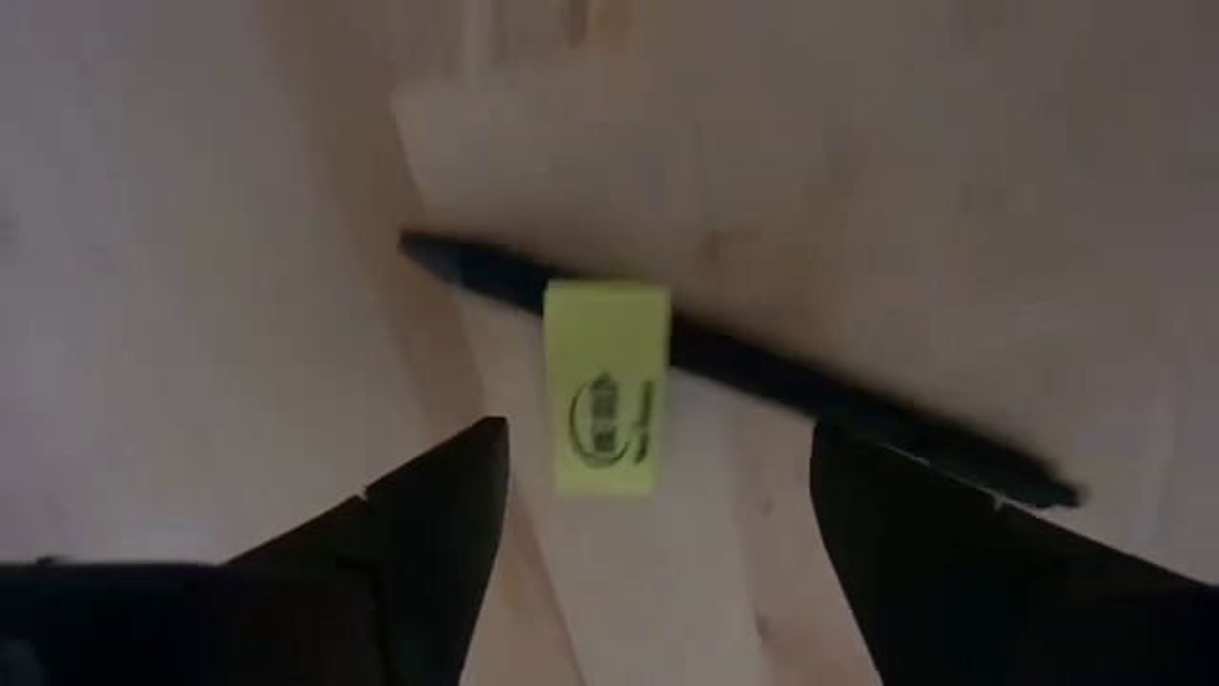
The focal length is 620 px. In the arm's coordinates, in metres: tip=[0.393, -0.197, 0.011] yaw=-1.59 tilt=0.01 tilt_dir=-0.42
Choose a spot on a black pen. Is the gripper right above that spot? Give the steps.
Black pen: pixel (764, 372)
Spot straight below the gripper: (665, 424)
Offset right in the picture ~ 0.020 m
Offset up in the picture ~ 0.008 m
Picture right, in the arm's axes = (cos(yaw), sin(yaw)) = (cos(-1.59), sin(-1.59)) = (-0.019, -1.000)
Picture up, in the arm's axes = (-sin(yaw), cos(yaw)) = (1.000, -0.019)
Move = offset right * picture right + offset up * picture up = 0.020 * (-0.019, -1.000) + 0.008 * (1.000, -0.019) = (0.008, -0.020) m
Goal = tip + move = (0.393, -0.197) + (0.008, -0.020) = (0.401, -0.217) m
Length of the move = sqrt(0.008**2 + (-0.020)**2) = 0.022 m
Lined up (within 0.02 m)? 0.022 >= 0.02, so no
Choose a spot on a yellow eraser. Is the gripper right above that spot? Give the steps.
Yellow eraser: pixel (608, 389)
Spot straight below the gripper: (665, 424)
Offset right in the picture ~ -0.011 m
Offset up in the picture ~ 0.008 m
Picture right, in the arm's axes = (cos(yaw), sin(yaw)) = (cos(-1.59), sin(-1.59)) = (-0.019, -1.000)
Picture up, in the arm's axes = (-sin(yaw), cos(yaw)) = (1.000, -0.019)
Move = offset right * picture right + offset up * picture up = -0.011 * (-0.019, -1.000) + 0.008 * (1.000, -0.019) = (0.008, 0.011) m
Goal = tip + move = (0.393, -0.197) + (0.008, 0.011) = (0.401, -0.186) m
Length of the move = sqrt(0.008**2 + 0.011**2) = 0.014 m
Lined up (within 0.02 m)? 0.014 < 0.02, so yes
